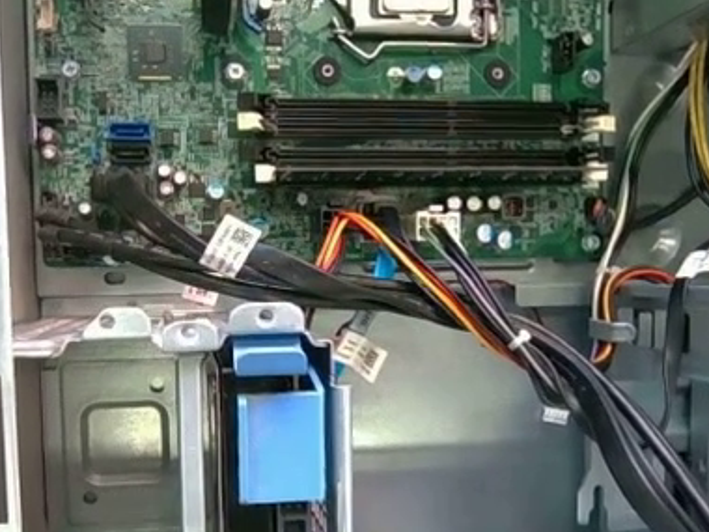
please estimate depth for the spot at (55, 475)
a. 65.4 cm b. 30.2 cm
b. 30.2 cm
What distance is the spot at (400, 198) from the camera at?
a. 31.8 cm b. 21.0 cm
a. 31.8 cm
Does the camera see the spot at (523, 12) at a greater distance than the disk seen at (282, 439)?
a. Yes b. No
a. Yes
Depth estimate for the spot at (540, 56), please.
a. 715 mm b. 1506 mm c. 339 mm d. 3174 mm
c. 339 mm
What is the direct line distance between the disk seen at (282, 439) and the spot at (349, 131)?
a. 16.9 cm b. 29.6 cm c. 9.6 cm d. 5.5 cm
a. 16.9 cm
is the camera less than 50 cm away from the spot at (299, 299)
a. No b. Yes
b. Yes
